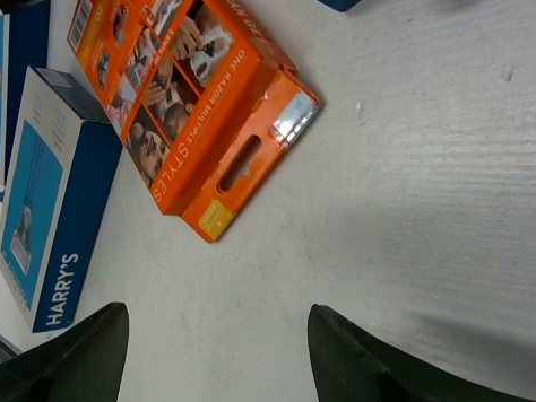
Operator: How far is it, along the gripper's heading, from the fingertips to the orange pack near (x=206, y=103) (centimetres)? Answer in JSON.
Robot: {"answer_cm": 11.0}
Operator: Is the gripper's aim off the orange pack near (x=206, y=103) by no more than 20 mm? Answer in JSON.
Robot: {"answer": true}
